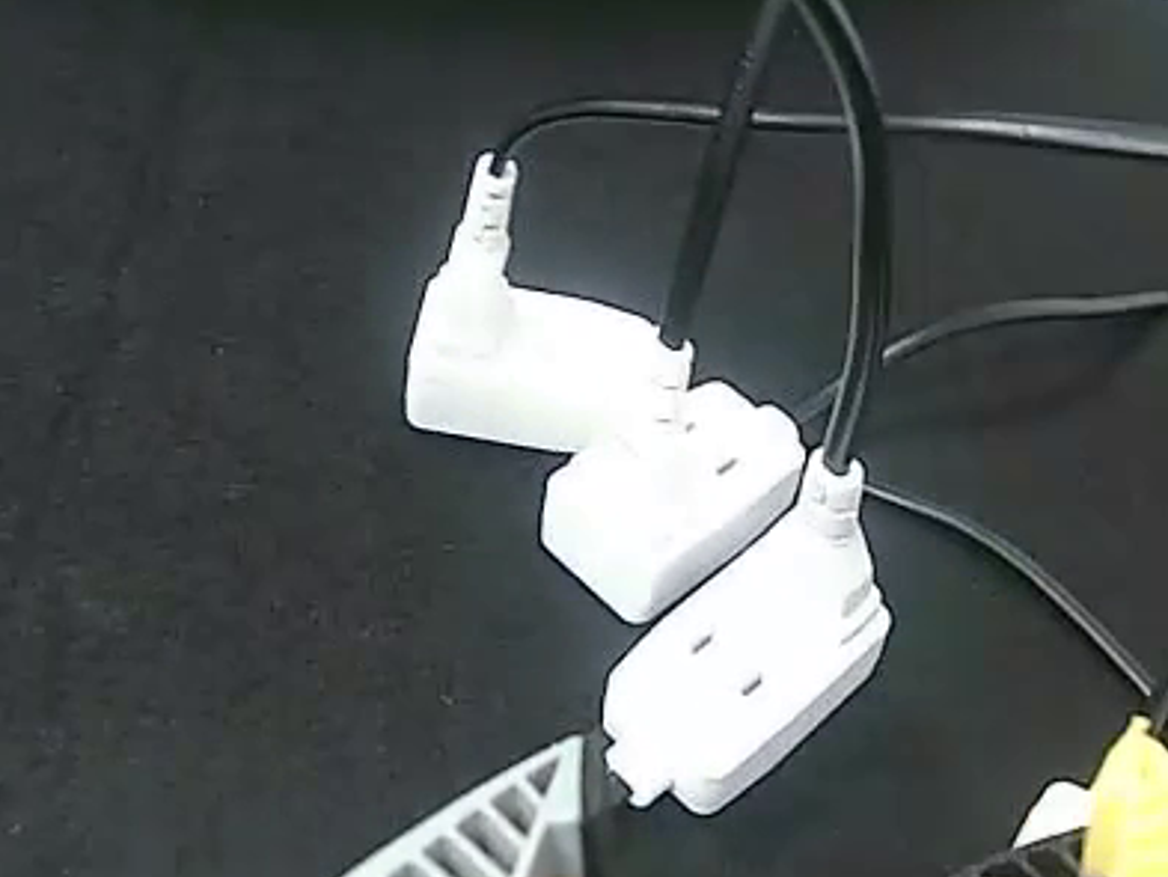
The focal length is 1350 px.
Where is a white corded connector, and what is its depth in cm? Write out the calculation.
Position in the image: (762, 655)
Edges: (631, 792), (864, 538)
Size in the image = √((864 − 631)² + (792 − 538)²) = 345 px
True size ≈ 5.8 cm
Depth = focal length × true size ÷ size in the image = 1350 × 5.8 ÷ 345 = 22.7 cm
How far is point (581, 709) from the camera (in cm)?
24.3
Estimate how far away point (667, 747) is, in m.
0.226
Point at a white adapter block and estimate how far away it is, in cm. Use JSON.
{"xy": [661, 500], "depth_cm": 24.8}
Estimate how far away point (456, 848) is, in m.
0.106
